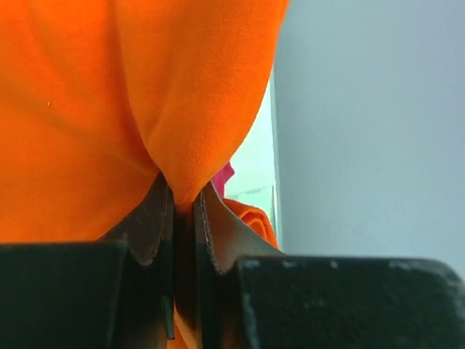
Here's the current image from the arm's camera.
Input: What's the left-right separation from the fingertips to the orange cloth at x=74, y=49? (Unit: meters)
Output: Left: 0.047 m
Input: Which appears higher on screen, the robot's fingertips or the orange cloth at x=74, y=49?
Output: The orange cloth at x=74, y=49
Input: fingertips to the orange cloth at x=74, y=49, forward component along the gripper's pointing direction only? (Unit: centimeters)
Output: 4.6 cm
